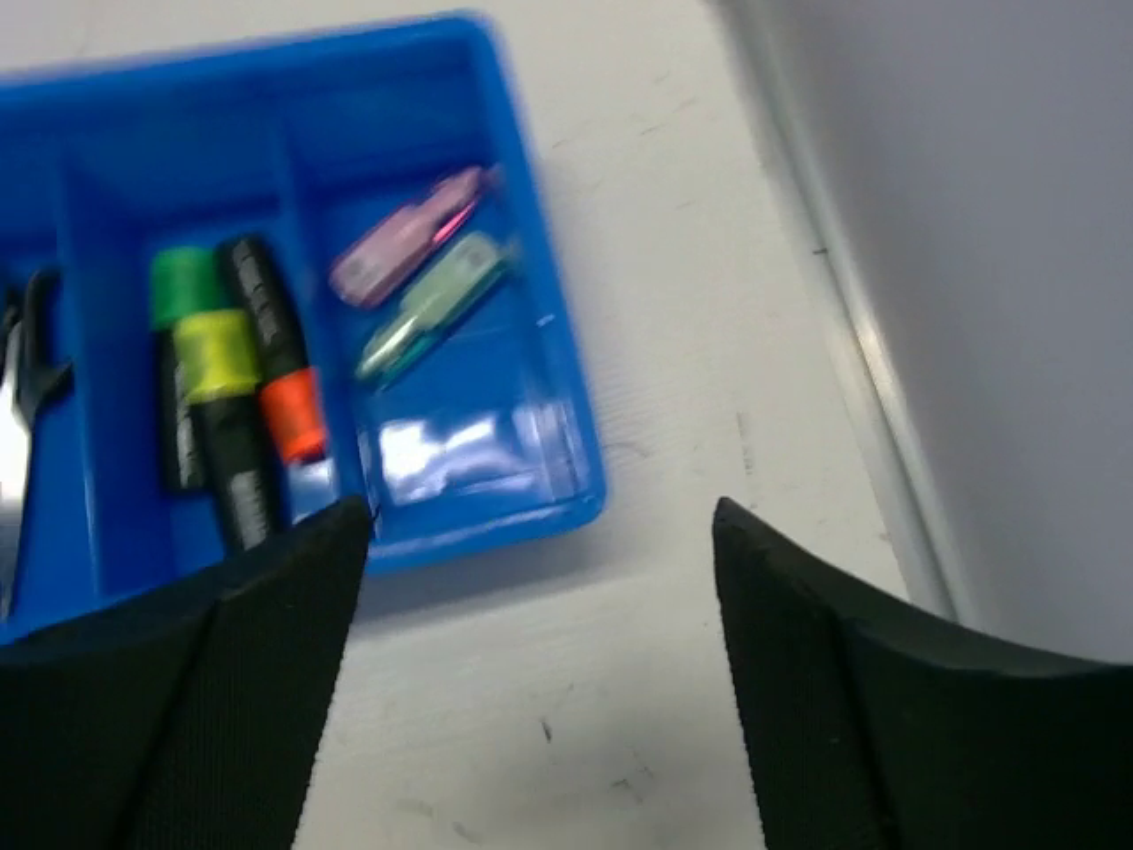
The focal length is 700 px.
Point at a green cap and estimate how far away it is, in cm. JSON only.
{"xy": [186, 287], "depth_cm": 29.6}
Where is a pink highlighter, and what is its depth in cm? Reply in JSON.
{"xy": [392, 252], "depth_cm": 31.1}
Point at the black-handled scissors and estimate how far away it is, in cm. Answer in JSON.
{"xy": [32, 381], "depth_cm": 29.4}
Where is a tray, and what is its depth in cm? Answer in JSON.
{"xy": [296, 140], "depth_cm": 28.8}
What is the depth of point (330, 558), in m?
0.12
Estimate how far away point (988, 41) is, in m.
0.27
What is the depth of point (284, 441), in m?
0.29
